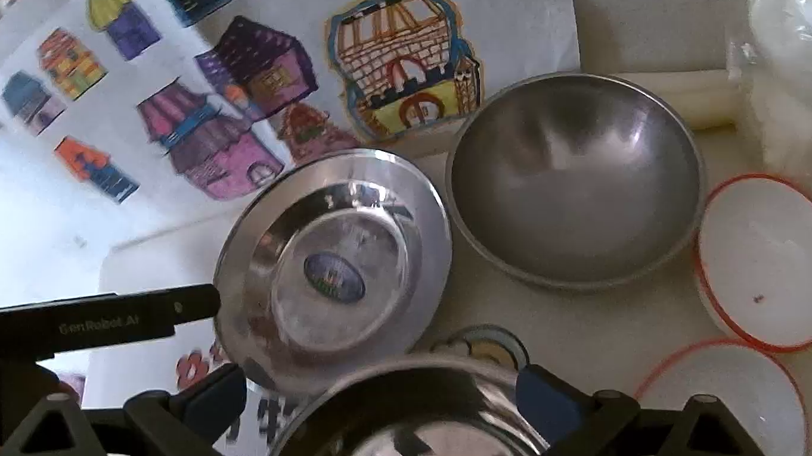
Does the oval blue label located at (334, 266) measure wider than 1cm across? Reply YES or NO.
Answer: YES.
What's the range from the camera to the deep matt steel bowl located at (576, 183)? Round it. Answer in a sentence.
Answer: The deep matt steel bowl located at (576, 183) lies at roughly 21cm from the camera.
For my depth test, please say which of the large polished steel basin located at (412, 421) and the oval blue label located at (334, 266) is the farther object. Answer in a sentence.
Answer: Given the large polished steel basin located at (412, 421) and the oval blue label located at (334, 266), the farther one from the lens is the oval blue label.
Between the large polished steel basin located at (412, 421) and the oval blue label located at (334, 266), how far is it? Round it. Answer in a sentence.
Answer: From the oval blue label located at (334, 266) to the large polished steel basin located at (412, 421) it is 12cm.
